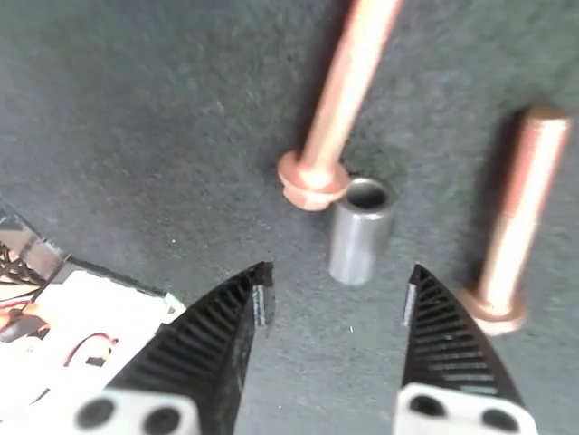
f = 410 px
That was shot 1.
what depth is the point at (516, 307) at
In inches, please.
5.9

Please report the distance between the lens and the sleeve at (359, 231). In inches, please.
5.3

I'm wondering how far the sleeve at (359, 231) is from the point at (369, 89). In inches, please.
1.8

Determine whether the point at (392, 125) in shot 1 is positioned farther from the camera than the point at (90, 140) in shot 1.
no

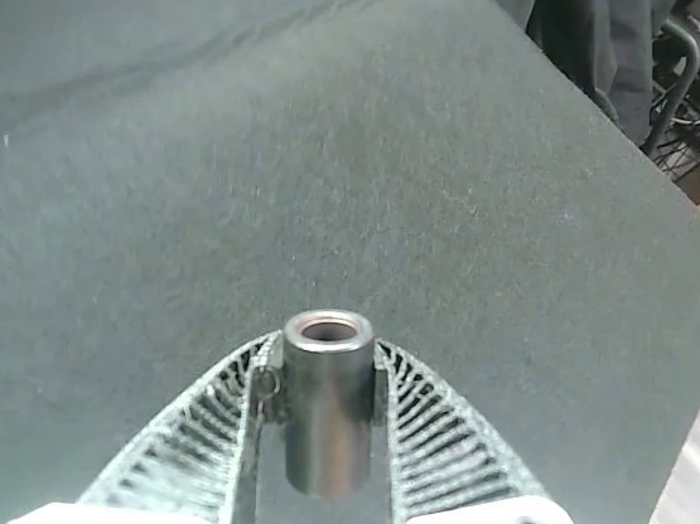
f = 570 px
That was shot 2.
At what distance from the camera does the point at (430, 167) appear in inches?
12.3

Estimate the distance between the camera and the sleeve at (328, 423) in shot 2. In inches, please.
4.7

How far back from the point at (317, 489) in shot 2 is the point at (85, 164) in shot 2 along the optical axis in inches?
4.4

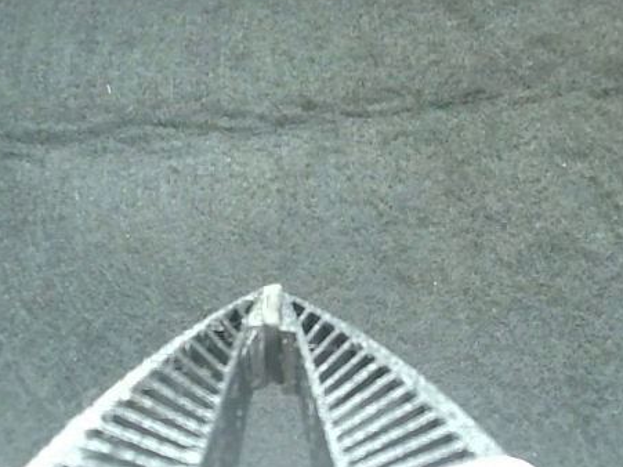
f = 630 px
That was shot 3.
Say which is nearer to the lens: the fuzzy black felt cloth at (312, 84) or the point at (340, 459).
point at (340, 459)

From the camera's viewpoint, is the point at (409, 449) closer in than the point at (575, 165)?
yes

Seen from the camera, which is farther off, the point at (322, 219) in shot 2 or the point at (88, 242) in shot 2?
point at (322, 219) in shot 2

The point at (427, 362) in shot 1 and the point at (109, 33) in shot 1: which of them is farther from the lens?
point at (109, 33) in shot 1

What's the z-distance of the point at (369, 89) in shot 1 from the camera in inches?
4.5

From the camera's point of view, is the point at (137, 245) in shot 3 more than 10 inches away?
no

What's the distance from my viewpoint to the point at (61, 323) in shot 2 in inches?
7.9

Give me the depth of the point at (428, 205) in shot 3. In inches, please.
7.3

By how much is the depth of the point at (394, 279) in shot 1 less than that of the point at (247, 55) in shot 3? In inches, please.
1.7

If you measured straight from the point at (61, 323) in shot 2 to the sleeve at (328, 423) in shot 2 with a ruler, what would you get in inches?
5.0

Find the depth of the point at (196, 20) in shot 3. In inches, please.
8.3

